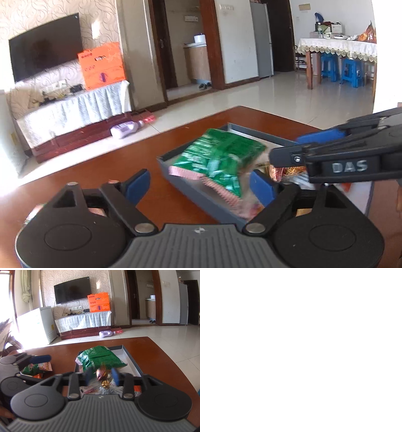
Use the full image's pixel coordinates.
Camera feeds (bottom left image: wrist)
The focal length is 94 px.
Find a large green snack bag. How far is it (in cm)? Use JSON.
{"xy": [100, 358], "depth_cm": 24.4}
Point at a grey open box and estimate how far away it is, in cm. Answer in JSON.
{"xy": [129, 357], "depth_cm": 28.3}
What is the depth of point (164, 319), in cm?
215.7
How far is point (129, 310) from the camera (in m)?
2.082
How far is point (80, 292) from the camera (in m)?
1.873
